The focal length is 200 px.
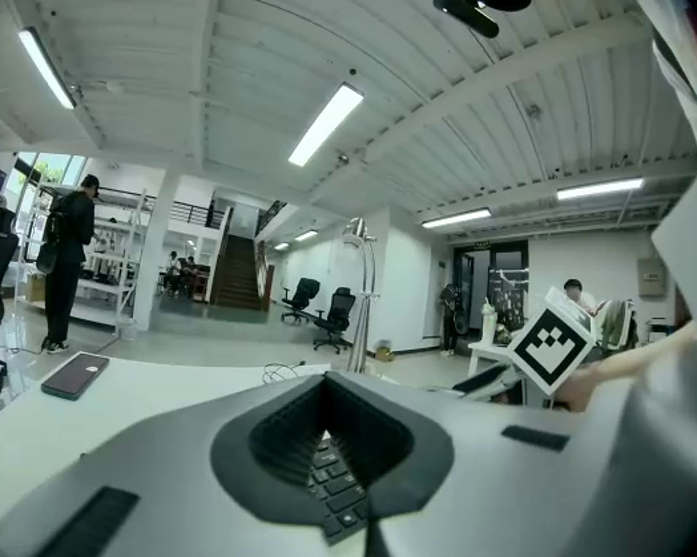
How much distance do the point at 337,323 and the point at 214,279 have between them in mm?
3095

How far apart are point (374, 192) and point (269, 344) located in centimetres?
331.2

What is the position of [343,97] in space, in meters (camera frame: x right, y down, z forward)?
(0.000, -1.437, 1.275)

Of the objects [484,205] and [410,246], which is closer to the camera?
[484,205]

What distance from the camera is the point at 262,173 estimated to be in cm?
312.7

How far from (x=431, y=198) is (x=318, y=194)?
2.123 metres

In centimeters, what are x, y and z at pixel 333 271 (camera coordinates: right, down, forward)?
(-37.8, -16.5, 498.3)

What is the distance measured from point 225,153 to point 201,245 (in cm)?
271.9

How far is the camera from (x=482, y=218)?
3.849m

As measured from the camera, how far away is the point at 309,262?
18.154ft

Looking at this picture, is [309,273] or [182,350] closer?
[182,350]

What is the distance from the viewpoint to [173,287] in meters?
3.930

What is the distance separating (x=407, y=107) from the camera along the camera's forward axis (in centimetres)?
169.8

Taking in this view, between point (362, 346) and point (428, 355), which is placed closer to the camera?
point (362, 346)

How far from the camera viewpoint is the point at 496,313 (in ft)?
4.491

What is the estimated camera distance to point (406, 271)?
4.158m

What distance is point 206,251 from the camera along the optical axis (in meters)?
4.317
